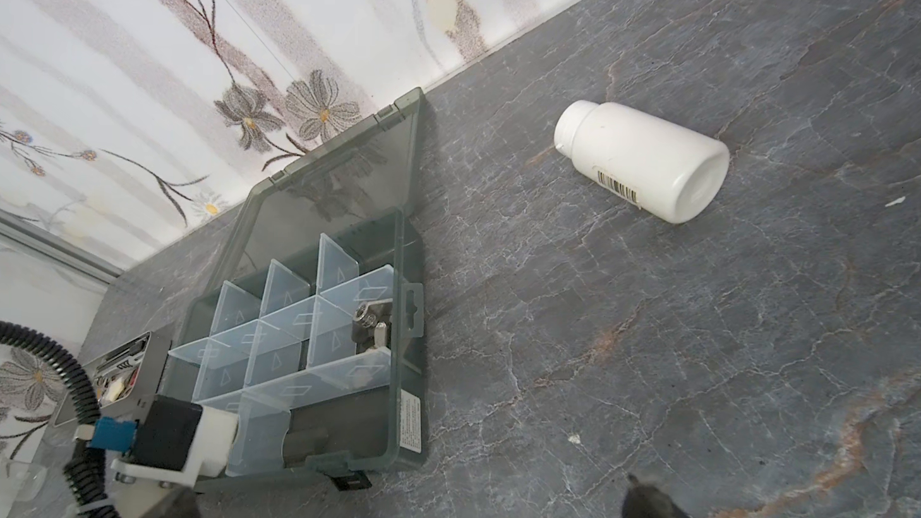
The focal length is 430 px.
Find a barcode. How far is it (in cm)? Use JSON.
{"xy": [607, 180], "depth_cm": 28.6}
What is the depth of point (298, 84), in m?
0.567
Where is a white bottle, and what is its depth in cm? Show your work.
Pixel: (650, 160)
Opposite edges: (555, 128), (717, 190)
Size in the image = sqrt((717 - 555)^2 + (190 - 128)^2) = 173 px
Real size: about 11.0 cm
Depth = focal length * real size / size in the image = 430 * 11.0 / 173 = 27.3 cm
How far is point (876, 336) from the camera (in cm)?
20.1
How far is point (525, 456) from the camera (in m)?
0.264
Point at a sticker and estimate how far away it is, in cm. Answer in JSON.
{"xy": [410, 404], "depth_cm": 29.7}
